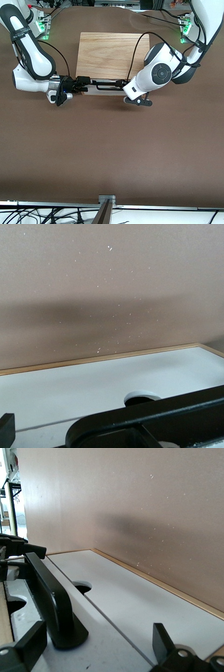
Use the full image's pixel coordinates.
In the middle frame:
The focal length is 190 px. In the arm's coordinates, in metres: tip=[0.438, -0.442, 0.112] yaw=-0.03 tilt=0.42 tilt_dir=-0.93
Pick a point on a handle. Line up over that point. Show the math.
Handle: at (161, 417)
Spot straight below the gripper: (53, 355)
Error right in the image ≈ 0.044 m
Error up in the image ≈ 0.038 m (measured parallel to the ground, though from here the point appears below the landing spot)
Image right, in the arm's axes = (cos(yaw), sin(yaw)) = (cos(-0.03), sin(-0.03)) = (1.000, -0.030)
Image up, in the arm's axes = (-sin(yaw), cos(yaw)) = (0.030, 1.000)
Move = error right · image right + error up · image up = 0.044 · (1.000, -0.030) + 0.038 · (0.030, 1.000) = (0.045, 0.037) m
Goal = tip + move = (0.438, -0.442) + (0.045, 0.037) = (0.483, -0.405) m
Distance to move = √(0.045² + 0.037²) = 0.058 m
Lined up before the move (within 0.02 m)? 0.058 ≥ 0.02, so no
